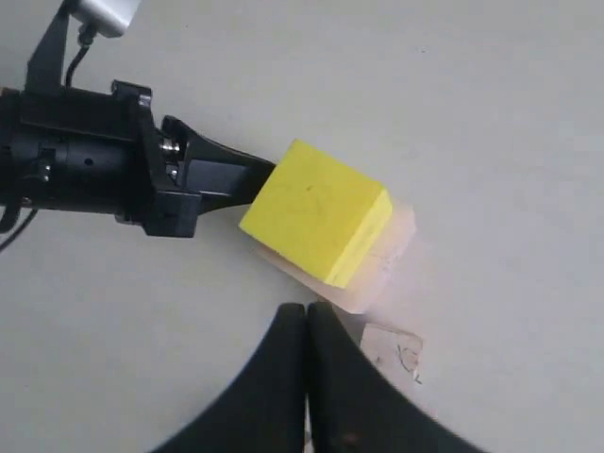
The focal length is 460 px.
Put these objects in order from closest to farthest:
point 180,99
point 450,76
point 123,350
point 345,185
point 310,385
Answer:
1. point 310,385
2. point 345,185
3. point 450,76
4. point 123,350
5. point 180,99

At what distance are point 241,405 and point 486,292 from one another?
0.308 meters

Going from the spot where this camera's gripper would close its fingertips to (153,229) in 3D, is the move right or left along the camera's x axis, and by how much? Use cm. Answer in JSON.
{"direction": "left", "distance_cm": 7.7}

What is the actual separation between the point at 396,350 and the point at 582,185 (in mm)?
181

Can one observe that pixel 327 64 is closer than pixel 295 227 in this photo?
No

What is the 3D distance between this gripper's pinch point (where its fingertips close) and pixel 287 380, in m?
0.039

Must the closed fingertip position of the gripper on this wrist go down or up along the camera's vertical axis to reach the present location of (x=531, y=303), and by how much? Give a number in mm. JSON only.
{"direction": "down", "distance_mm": 34}

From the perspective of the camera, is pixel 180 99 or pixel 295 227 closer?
pixel 295 227

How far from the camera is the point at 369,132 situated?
0.398m

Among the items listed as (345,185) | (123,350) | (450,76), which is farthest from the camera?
(123,350)

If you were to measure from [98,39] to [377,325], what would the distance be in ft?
1.390

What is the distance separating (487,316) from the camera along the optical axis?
13.35 inches

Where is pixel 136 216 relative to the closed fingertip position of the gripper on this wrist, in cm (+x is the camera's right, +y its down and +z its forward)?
(-8.9, -2.9, 13.0)

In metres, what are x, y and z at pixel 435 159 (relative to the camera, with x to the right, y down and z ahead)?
(0.109, -0.039, 0.376)

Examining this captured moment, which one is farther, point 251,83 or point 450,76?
point 251,83

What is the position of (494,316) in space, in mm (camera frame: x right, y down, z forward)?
(139, 78, 338)

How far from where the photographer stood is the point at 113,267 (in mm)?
442

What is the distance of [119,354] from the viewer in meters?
0.419

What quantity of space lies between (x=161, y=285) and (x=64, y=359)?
116 millimetres

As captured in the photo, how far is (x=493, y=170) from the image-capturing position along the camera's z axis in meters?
0.361

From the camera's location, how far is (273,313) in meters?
0.386

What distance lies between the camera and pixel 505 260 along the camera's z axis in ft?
1.128

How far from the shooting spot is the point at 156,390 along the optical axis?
1.315 feet

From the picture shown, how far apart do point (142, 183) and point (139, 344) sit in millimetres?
227

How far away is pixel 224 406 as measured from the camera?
0.073 meters

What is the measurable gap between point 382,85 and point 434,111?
0.169 ft

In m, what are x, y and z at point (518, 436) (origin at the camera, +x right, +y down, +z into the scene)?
(0.147, 0.154, 0.318)
